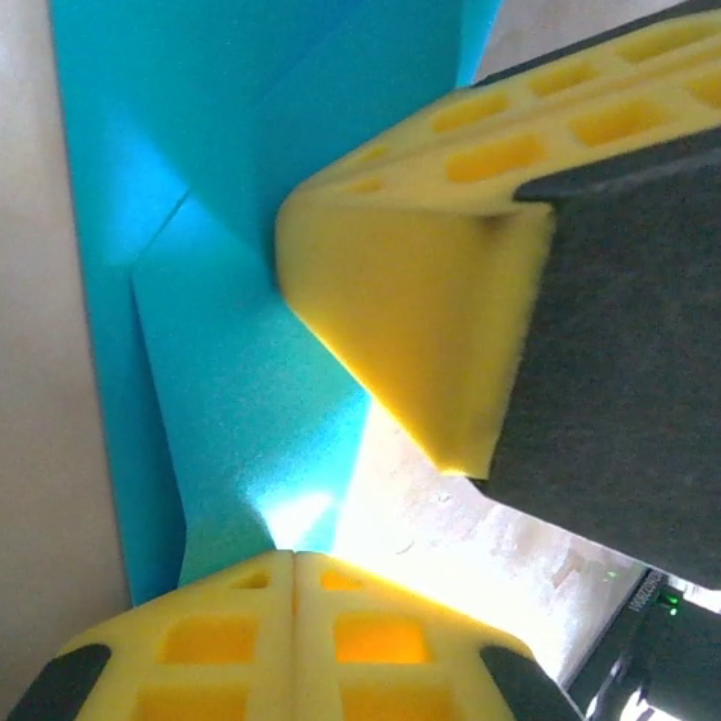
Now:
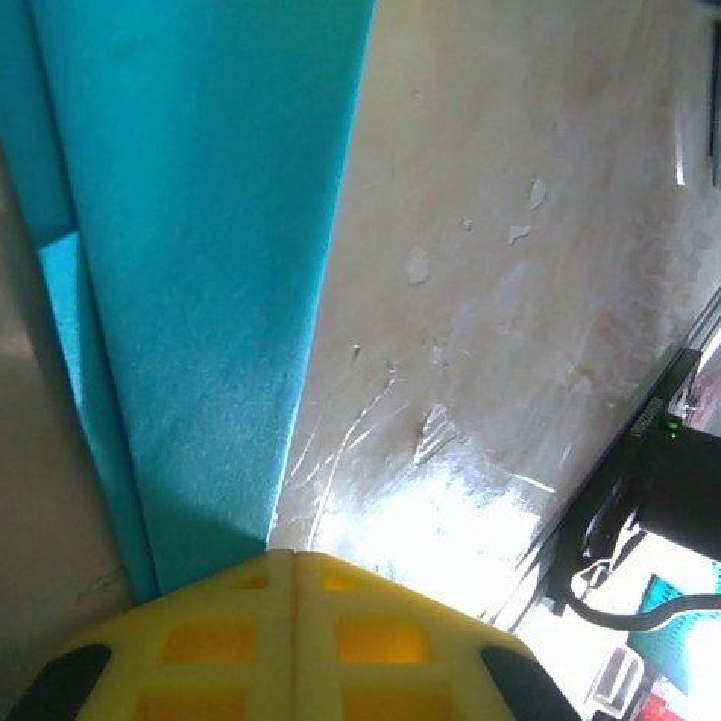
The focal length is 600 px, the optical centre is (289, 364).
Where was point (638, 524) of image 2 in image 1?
[645, 700]
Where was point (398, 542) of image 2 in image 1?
out of view
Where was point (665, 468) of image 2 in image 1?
[666, 645]
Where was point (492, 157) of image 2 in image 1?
hidden
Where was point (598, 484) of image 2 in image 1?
[597, 663]
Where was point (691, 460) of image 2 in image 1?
[691, 639]
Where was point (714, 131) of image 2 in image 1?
hidden
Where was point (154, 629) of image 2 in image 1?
on the gripper
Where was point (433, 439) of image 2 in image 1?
hidden
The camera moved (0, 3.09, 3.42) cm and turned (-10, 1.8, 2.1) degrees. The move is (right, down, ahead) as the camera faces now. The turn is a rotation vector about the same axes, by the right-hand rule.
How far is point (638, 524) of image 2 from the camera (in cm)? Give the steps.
Match in image 1: (645, 700)
Lens distortion: small
With the camera's turn undone = (645, 700) rotated by (10, -1.8, -2.1) degrees = (604, 558)
Parallax in x = 604 - 638 = -34 px
Pixels from centre = 604 - 289 = 315 px
Depth = (focal length × move right - pixels from centre × move ahead) / parallax = (600 × 0 - 315 × 3.42) / (-34) = (0 - 1077.3) / (-34) = -1077.3 / (-34) = 31.7 cm
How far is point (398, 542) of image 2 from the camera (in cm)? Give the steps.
Match in image 1: out of view, so can't triangulate
Estimated depth ≈ 13.5 cm
